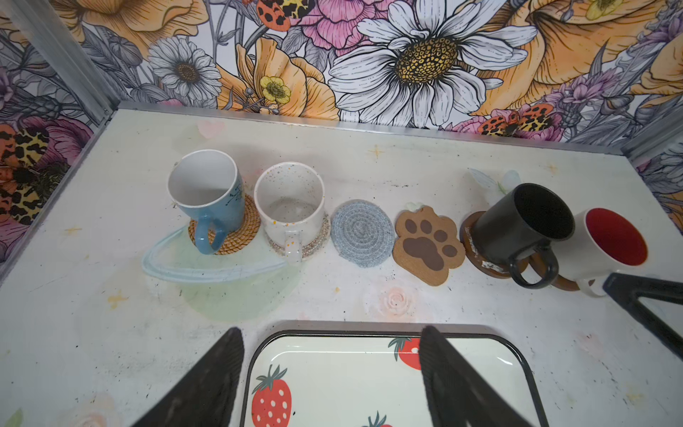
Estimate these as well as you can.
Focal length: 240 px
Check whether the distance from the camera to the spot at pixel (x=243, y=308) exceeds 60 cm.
no

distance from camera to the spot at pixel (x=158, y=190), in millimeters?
approximately 404 mm

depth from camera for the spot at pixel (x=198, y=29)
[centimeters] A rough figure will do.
approximately 40 cm

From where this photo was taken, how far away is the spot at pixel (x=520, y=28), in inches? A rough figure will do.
approximately 15 in

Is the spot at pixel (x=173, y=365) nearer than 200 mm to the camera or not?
no

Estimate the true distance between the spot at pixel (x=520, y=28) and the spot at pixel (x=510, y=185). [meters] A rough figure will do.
approximately 0.25 m

